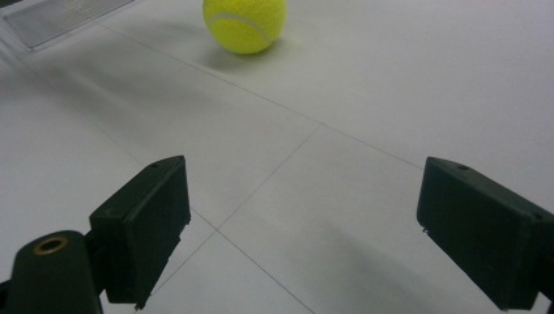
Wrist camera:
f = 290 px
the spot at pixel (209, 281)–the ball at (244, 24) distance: 0.176 m
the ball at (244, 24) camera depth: 0.210 m
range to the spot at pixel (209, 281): 0.128 m
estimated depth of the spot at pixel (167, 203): 0.079 m
